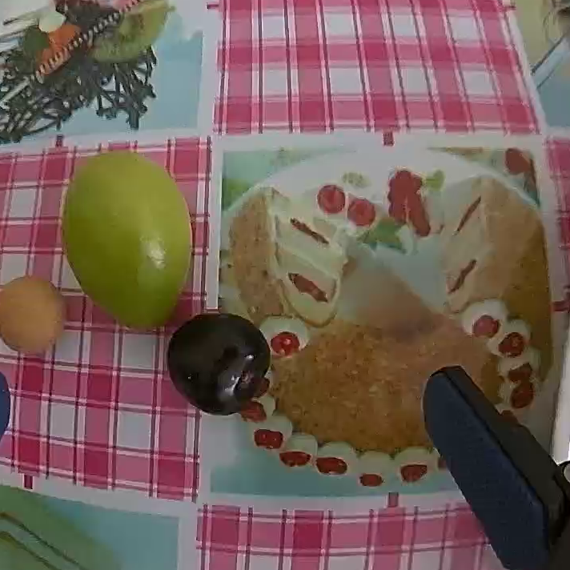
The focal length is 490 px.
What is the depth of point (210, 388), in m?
0.13
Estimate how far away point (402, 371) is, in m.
0.14
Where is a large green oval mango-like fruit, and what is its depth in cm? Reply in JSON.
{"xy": [128, 237], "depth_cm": 13.4}
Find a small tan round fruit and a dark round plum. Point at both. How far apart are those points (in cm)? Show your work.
Small tan round fruit: at (29, 313), depth ≈ 14.7 cm
Dark round plum: at (219, 363), depth ≈ 13.0 cm
Gap across the image ≈ 6.1 cm
Depth gap = 14.7 − 13.0 = 1.7 cm
Distance = √(gap across the image² + depth gap²) = √(6.1² + 1.7²) = 6.3 cm
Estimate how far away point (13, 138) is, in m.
0.19
